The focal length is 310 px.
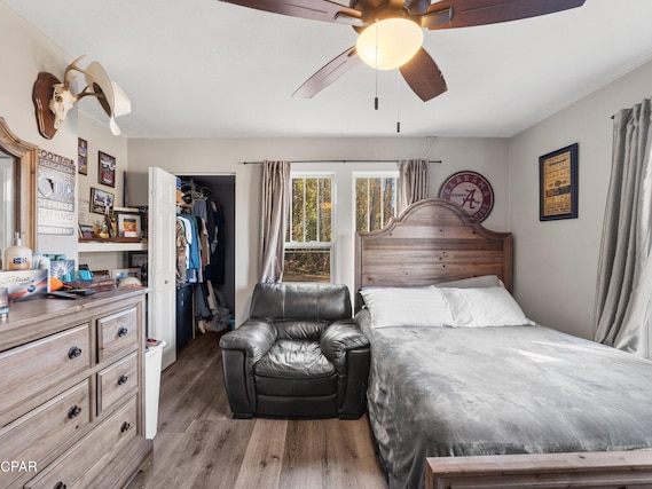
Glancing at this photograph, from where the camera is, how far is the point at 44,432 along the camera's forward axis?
1.07 metres

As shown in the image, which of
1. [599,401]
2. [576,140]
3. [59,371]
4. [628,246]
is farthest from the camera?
[576,140]

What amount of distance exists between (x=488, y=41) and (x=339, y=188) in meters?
1.90

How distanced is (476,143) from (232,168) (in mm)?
2723

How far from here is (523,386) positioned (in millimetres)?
1466

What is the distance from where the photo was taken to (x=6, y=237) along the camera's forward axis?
1410 mm

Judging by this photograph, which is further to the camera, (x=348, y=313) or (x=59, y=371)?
(x=348, y=313)

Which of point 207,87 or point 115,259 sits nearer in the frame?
point 207,87

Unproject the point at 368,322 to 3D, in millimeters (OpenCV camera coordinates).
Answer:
(356, 660, 2630)

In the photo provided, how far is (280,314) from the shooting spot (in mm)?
2922

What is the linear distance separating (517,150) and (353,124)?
1794mm

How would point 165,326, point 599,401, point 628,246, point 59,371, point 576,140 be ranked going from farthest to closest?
point 165,326
point 576,140
point 628,246
point 599,401
point 59,371

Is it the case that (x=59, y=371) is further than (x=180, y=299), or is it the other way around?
(x=180, y=299)

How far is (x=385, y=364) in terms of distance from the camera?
6.32 feet

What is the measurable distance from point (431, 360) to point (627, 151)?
185 cm

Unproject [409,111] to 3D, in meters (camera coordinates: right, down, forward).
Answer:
(0.73, -1.17, 2.74)

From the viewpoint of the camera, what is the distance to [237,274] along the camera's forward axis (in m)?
3.45

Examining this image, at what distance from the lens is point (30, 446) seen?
1021 millimetres

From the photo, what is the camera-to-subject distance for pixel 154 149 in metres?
3.44

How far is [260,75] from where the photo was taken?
2137 mm

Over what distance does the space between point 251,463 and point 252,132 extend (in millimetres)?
2876

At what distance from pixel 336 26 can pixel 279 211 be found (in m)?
1.94

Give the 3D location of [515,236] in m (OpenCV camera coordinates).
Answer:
(2.01, -0.09, 3.34)
